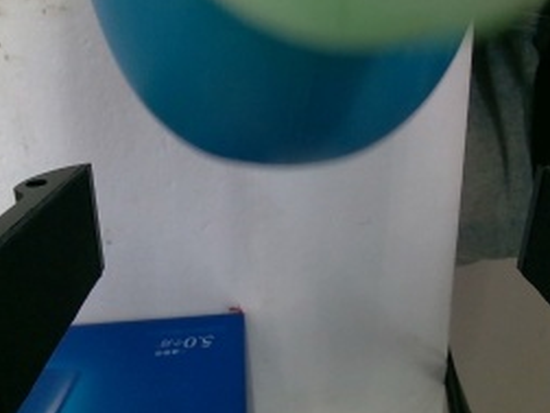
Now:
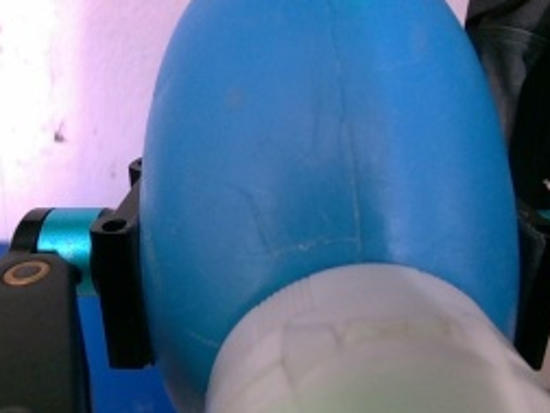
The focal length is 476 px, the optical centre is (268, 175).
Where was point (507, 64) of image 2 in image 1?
[518, 53]
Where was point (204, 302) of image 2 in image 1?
out of view
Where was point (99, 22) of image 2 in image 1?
[68, 79]
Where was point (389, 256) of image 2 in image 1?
out of view
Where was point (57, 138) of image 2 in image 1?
hidden
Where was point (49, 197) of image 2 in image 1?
hidden
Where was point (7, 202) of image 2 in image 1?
out of view
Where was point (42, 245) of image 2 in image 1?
on the gripper
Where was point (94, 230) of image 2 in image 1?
on the gripper
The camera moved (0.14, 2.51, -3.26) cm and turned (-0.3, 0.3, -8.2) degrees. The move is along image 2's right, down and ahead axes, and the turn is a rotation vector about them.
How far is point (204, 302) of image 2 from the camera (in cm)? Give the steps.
Match in image 1: out of view, so can't triangulate
Depth ~ 7.1 cm
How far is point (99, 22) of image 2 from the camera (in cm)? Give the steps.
Match in image 1: (68, 79)
Lens distortion: small
Without the rotation = (68, 79) rotated by (0.3, -0.3, 8.2) degrees = (81, 48)
Parallax in y = 48 - 22 = 26 px
Pixels from centre = 48 - 175 = -127 px
Depth = (focal length * move down - pixels from centre * move ahead) / parallax = (476 * 2.51 - (-127) * (-3.26)) / 26 = (1194.76 - 414.02) / 26 = 780.74 / 26 = 30.0 cm
